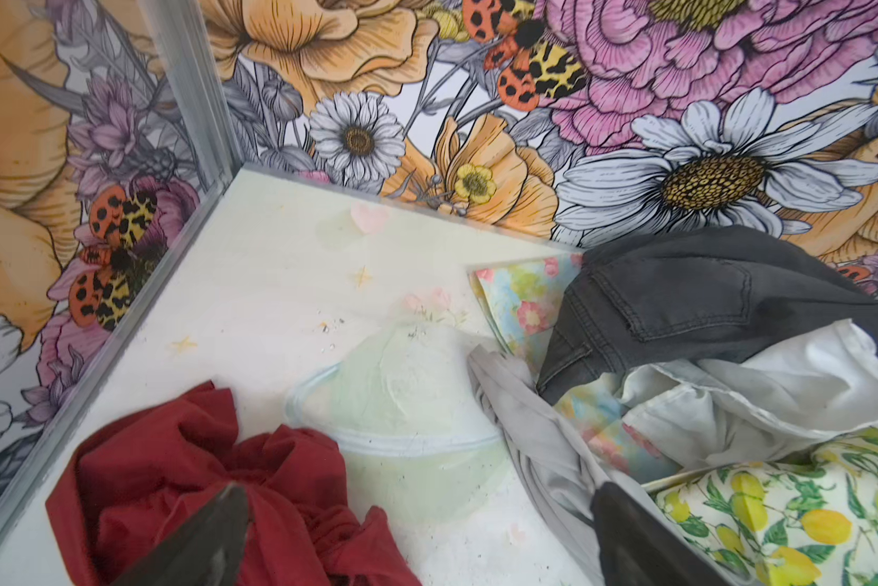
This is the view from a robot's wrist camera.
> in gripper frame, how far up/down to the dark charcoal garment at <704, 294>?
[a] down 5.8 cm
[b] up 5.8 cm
a
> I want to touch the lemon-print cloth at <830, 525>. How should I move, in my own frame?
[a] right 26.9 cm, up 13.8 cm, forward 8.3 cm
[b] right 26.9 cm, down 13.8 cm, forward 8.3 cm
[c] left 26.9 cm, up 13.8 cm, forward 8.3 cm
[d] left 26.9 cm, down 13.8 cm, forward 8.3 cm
b
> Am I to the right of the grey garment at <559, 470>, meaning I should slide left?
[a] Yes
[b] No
b
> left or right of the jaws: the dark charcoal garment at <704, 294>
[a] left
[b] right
b
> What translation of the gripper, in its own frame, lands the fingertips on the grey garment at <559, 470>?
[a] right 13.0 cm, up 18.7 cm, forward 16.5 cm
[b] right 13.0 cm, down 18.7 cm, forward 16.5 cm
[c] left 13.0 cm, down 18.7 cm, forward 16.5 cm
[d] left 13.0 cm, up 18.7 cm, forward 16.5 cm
b
